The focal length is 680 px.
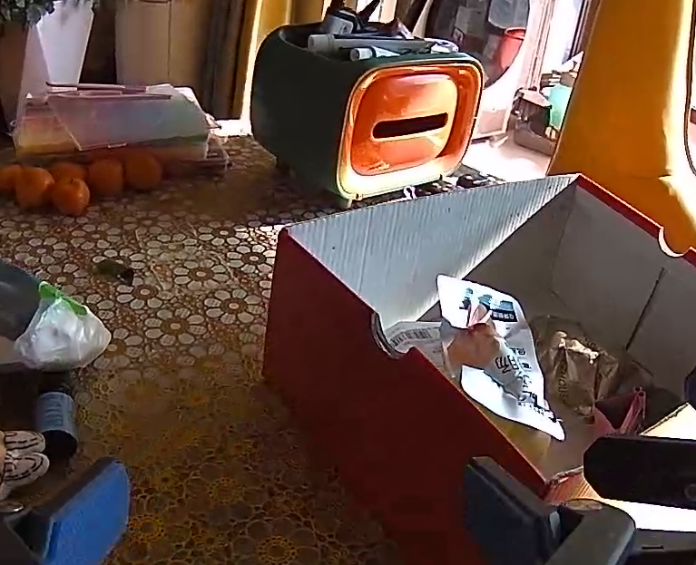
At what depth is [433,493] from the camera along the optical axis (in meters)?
0.30

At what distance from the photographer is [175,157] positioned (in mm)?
629

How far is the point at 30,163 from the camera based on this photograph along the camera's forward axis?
0.58 m

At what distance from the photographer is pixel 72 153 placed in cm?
58.4

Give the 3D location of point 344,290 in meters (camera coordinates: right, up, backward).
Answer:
(-0.002, -0.004, -0.337)

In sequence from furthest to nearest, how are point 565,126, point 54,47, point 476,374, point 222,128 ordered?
1. point 54,47
2. point 565,126
3. point 222,128
4. point 476,374

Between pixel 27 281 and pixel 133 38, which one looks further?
pixel 133 38

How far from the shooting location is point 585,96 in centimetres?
84.4

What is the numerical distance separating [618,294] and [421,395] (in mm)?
281

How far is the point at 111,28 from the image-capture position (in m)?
1.80

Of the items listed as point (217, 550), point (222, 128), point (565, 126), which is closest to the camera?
point (217, 550)

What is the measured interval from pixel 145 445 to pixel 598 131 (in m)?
0.72

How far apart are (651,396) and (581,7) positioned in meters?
2.51

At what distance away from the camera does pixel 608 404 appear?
1.394 feet

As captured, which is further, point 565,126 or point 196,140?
point 565,126

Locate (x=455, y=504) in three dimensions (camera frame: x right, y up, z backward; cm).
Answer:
(4.9, -9.9, -29.1)

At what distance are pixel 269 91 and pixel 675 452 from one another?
0.54 m

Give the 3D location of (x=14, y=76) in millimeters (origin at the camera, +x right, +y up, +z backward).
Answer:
(-866, 551, -1575)

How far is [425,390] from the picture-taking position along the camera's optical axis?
30.0cm

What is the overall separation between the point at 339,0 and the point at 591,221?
0.31m

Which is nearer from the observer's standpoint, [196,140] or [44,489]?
[44,489]

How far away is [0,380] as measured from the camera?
1.264ft

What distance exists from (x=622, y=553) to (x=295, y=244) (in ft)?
0.96
